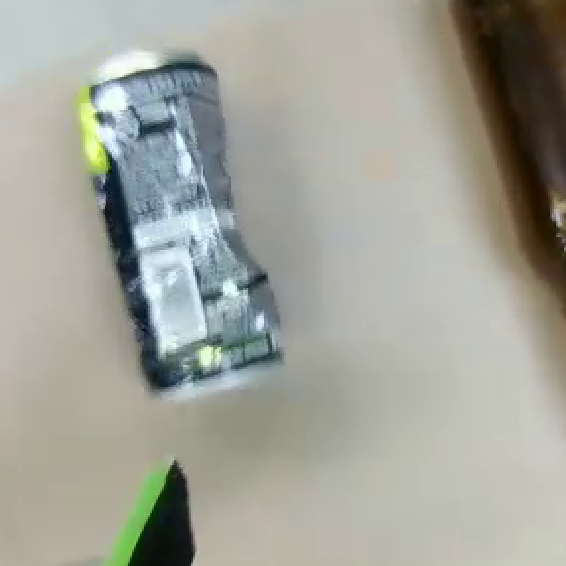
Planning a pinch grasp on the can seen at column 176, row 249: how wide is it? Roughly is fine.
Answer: Approximately 4 cm.
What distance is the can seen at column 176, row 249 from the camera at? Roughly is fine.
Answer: Approximately 23 cm.
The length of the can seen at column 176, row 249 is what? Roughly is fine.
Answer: Approximately 12 cm.
